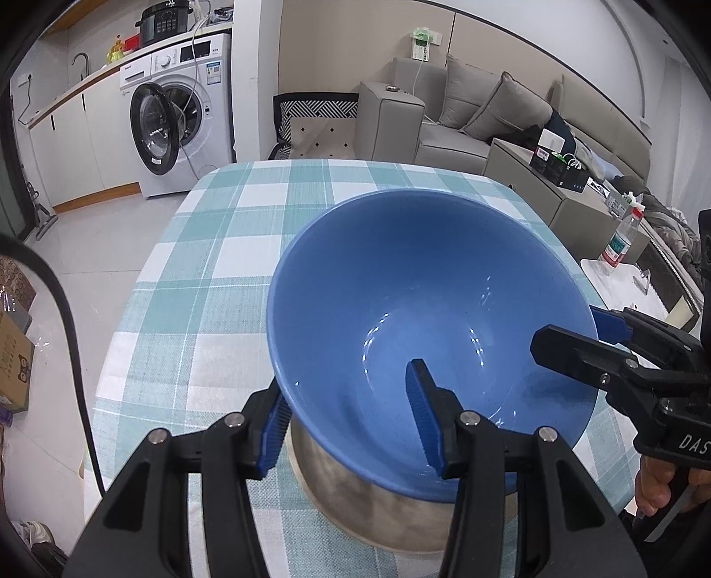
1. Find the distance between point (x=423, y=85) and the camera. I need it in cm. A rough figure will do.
~122 centimeters
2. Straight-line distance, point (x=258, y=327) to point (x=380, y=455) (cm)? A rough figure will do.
~17 centimeters
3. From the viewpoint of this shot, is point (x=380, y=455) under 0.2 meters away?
yes
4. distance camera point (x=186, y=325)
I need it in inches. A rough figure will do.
~9 inches
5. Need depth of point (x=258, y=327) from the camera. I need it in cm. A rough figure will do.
~24 centimeters
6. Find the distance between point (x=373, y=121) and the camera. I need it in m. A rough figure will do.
~0.98 meters
